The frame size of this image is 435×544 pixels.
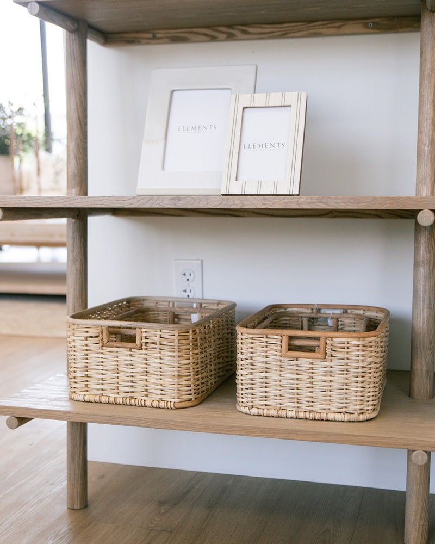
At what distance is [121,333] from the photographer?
1.11 metres

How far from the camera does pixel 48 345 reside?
2.95 meters

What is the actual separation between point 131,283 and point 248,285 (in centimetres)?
30

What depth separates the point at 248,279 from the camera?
141cm

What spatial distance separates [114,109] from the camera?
144 cm

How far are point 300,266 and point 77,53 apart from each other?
2.20ft

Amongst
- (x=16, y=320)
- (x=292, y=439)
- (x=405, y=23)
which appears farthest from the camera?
(x=16, y=320)

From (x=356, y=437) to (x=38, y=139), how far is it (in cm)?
345

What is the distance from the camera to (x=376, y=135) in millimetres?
1300

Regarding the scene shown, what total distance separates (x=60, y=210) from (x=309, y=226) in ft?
1.80

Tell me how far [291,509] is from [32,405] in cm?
60

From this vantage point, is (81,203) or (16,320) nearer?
(81,203)

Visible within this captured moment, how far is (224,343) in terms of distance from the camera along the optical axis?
4.10ft

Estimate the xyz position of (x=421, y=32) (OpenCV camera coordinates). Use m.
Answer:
(0.36, -0.42, 1.06)

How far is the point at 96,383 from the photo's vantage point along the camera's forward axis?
112 cm

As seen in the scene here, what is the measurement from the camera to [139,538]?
1.19 meters

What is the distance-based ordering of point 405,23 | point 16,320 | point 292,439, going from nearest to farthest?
point 292,439 → point 405,23 → point 16,320

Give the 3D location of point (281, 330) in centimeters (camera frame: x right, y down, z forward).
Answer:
(11, 10, 101)

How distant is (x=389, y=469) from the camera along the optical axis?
4.49 ft

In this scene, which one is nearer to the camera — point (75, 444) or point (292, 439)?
point (292, 439)

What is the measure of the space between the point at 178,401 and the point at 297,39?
82cm

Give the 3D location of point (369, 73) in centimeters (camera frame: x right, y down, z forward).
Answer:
(33, -42, 129)

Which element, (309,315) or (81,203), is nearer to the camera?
(81,203)
